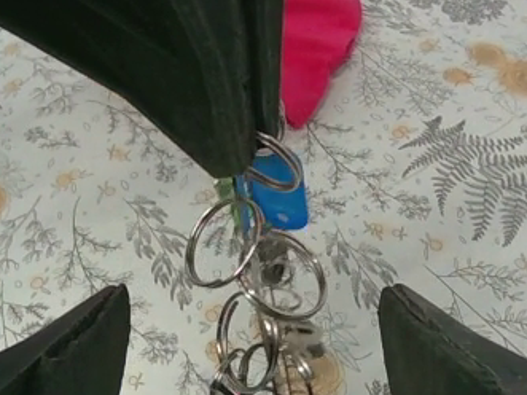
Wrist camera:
Prompt: The magenta cloth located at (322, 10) closer than 220 mm to the fingertips?
Response: no

